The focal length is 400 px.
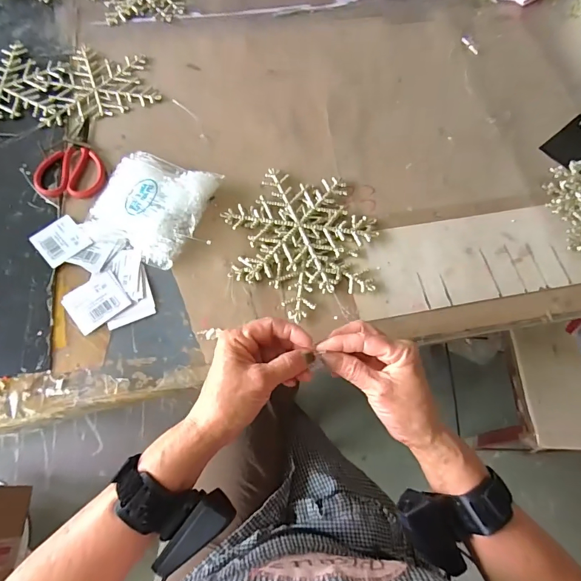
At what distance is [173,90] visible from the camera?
59.1cm

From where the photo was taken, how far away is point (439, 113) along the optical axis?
1.955ft

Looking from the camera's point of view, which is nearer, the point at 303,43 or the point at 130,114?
the point at 130,114

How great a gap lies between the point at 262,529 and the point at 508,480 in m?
0.835

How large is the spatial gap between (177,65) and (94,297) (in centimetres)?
39.9

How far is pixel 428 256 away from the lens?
1.575 feet

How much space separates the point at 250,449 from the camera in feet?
1.569

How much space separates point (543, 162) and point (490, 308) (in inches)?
9.68

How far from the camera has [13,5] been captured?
0.655 metres

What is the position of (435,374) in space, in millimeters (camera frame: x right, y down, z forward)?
(406, 235, 1106)

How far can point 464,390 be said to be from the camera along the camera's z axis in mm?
1191

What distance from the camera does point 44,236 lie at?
46.8 centimetres

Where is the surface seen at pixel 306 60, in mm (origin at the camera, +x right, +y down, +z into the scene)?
(25, -360, 621)

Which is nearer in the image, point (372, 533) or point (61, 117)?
point (372, 533)

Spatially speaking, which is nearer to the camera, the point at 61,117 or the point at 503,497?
the point at 503,497

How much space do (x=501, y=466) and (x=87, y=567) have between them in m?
1.033

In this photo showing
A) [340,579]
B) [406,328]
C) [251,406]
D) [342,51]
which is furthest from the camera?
[342,51]

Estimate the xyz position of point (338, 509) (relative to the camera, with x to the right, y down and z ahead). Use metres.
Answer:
(0.056, 0.258, 0.466)

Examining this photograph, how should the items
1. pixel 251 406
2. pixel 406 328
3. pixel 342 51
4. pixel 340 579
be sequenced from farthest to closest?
pixel 342 51 → pixel 406 328 → pixel 251 406 → pixel 340 579

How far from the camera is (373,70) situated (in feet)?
2.034

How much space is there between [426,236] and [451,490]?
287mm

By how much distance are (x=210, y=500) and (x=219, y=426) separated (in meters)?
0.066

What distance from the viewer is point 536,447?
0.635m
